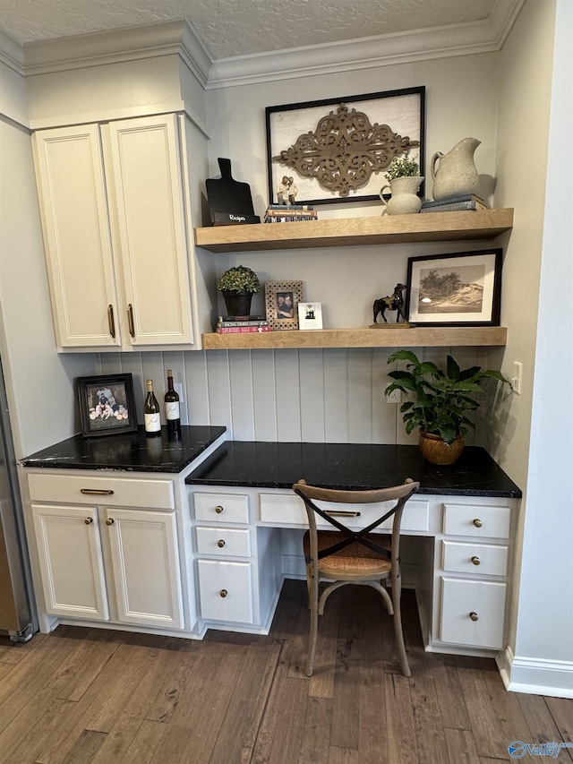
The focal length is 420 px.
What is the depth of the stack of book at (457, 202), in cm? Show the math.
Opposite edges: (421, 205), (485, 203)
Real size ≈ 27.7 cm
Size in the image = √((485 − 421)² + (205 − 203)²) = 64 px
Depth = focal length × real size ÷ size in the image = 420 × 27.7 ÷ 64 = 181.8 cm
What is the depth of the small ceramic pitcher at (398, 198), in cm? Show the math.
Opposite edges: (380, 198), (420, 198)
Real size ≈ 17.6 cm
Size in the image = 420 − 380 = 40 px
Depth = focal length × real size ÷ size in the image = 420 × 17.6 ÷ 40 = 184.8 cm
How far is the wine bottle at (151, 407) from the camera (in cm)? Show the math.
Opposite edges: (148, 379), (153, 436)
Real size ≈ 30.9 cm
Size in the image = √((153 − 148)² + (436 − 379)²) = 57 px
Depth = focal length × real size ÷ size in the image = 420 × 30.9 ÷ 57 = 227.7 cm
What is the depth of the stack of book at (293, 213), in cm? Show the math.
Opposite edges: (264, 215), (317, 213)
Real size ≈ 24.7 cm
Size in the image = √((317 − 264)² + (215 − 213)²) = 53 px
Depth = focal length × real size ÷ size in the image = 420 × 24.7 ÷ 53 = 195.7 cm
